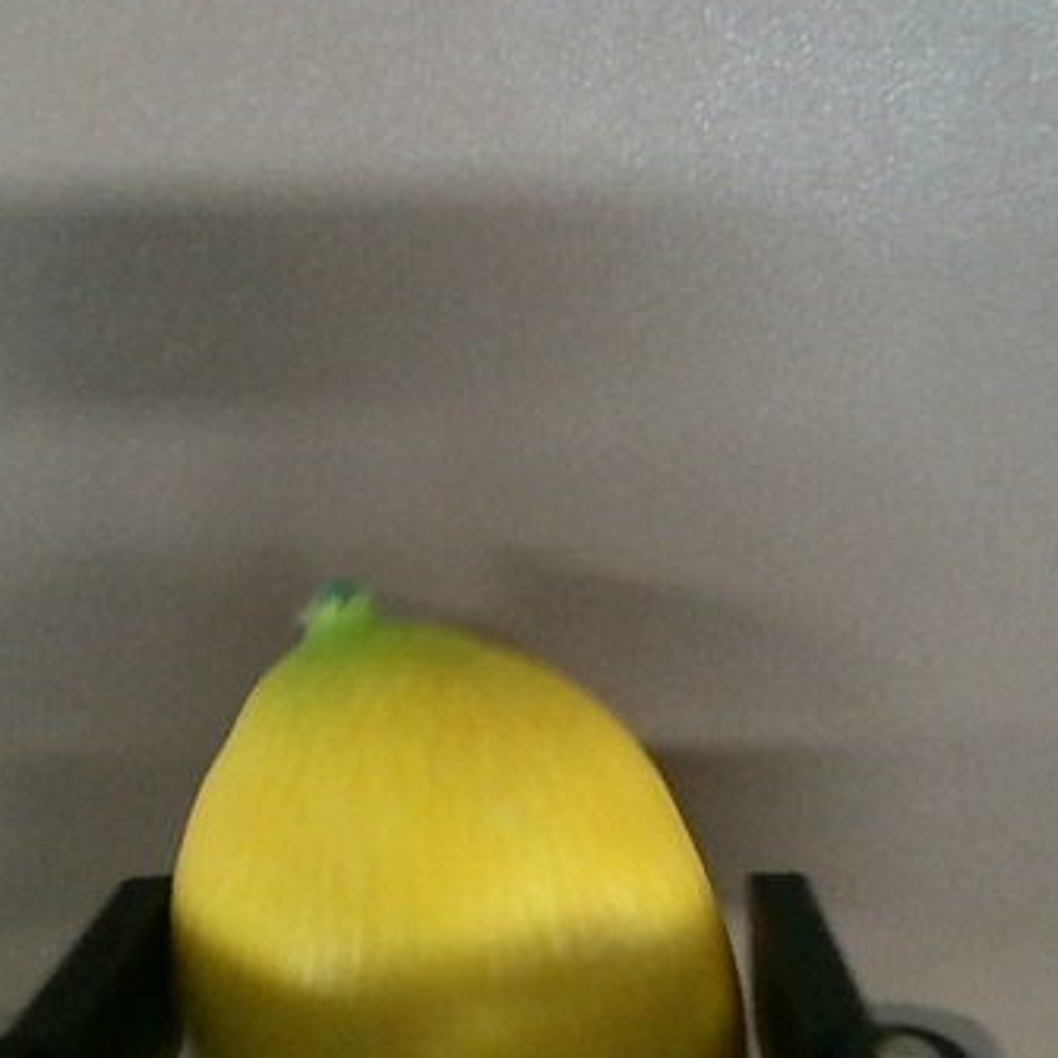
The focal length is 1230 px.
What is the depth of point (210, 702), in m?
0.18
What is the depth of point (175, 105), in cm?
15.7
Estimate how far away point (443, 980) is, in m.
0.12
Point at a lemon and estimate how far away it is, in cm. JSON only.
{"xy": [459, 971], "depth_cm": 11.7}
